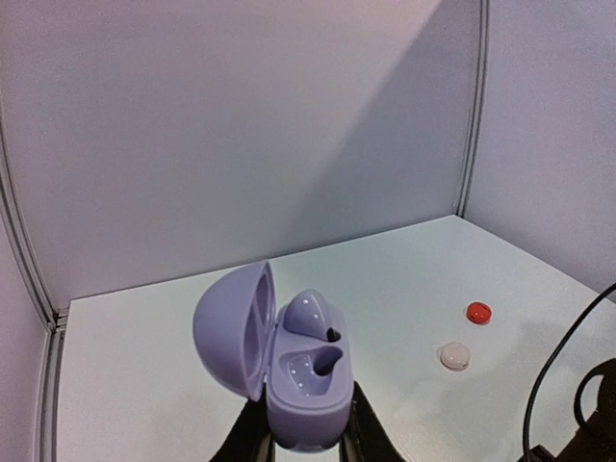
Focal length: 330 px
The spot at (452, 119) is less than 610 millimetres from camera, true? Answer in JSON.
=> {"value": false}
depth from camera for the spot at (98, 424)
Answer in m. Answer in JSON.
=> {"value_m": 0.323}
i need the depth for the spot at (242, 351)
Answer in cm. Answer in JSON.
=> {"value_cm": 6.9}
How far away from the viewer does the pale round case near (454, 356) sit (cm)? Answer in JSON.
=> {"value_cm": 45.7}
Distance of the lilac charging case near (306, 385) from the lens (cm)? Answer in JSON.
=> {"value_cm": 7.1}
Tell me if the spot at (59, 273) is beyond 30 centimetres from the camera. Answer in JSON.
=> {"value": true}
